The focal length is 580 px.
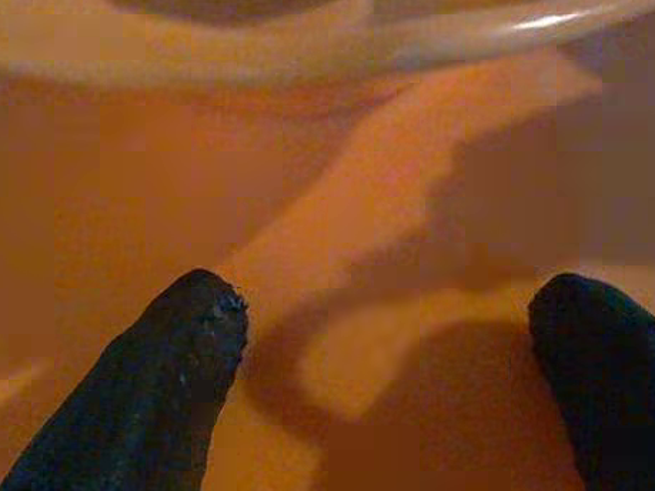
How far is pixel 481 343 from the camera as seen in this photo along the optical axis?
0.102 m

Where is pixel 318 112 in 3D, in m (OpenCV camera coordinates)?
(-0.002, -0.029, 0.126)

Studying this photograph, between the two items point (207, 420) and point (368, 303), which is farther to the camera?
point (368, 303)

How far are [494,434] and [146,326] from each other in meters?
0.059

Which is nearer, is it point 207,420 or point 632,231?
point 207,420

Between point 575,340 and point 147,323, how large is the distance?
6.4cm

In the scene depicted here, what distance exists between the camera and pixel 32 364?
0.093 metres

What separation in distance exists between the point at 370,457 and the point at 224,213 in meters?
0.054

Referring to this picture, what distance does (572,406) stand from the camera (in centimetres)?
8.7

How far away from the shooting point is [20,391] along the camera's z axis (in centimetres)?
9.1

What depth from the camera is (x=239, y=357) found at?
9.7 cm

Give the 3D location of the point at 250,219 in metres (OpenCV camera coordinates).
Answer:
(-0.015, -0.005, 0.115)

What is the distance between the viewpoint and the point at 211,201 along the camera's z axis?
11.7 centimetres

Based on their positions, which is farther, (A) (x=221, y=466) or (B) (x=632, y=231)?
(B) (x=632, y=231)

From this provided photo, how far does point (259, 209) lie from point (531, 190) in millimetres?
58

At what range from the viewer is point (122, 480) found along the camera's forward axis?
6.0 centimetres

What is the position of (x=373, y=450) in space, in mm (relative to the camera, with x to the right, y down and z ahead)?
(7, 34, 93)

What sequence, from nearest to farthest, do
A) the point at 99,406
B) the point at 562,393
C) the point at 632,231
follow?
the point at 99,406
the point at 562,393
the point at 632,231

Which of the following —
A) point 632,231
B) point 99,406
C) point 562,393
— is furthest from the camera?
point 632,231

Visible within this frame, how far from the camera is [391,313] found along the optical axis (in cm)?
10.5

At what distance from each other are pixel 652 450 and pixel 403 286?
5.0 centimetres

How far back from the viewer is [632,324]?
7.5cm

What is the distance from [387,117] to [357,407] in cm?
6.3
